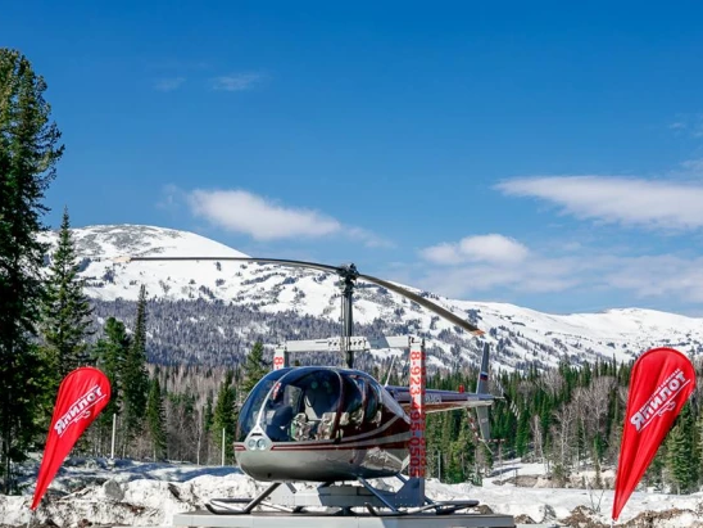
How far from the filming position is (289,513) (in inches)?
748

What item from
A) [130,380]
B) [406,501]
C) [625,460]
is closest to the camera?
[625,460]

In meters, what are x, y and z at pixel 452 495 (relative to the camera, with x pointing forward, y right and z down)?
(39.05, 4.25, 9.74)

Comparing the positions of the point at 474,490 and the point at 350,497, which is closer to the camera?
the point at 350,497

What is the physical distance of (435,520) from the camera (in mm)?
17413

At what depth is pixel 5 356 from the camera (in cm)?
3504

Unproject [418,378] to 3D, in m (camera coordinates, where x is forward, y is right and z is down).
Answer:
(19.44, 1.41, 2.40)

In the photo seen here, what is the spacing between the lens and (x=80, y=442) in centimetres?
5319

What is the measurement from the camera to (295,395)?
1720 centimetres

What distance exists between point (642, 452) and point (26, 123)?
32345 millimetres

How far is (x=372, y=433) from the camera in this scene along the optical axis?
18127 millimetres

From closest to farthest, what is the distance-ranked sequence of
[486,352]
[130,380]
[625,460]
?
[625,460], [486,352], [130,380]

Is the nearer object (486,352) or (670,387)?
(670,387)

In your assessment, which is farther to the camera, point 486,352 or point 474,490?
point 474,490

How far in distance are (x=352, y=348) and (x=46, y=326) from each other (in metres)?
35.2

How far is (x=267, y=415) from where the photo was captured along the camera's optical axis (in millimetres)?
16900

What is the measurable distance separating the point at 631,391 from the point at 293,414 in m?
6.11

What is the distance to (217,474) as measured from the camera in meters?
51.0

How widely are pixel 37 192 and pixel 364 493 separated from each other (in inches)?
1002

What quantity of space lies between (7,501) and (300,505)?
11071 mm

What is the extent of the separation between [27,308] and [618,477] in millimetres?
26452

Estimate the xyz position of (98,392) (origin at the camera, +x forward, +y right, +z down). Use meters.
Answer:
(20.06, -5.50, 2.78)

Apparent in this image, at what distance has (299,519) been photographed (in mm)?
16606
